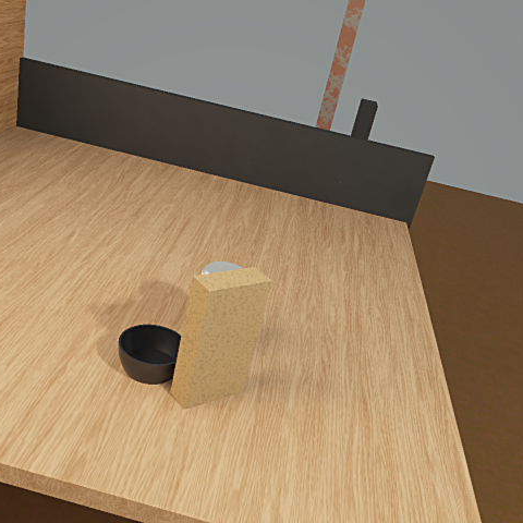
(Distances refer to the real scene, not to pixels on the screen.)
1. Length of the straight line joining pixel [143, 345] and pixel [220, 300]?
19.0 cm
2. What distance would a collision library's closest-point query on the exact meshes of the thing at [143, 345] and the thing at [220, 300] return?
0.8 cm
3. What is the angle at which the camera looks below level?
25°
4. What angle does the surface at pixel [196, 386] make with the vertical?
0°
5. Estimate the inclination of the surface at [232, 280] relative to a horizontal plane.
1°
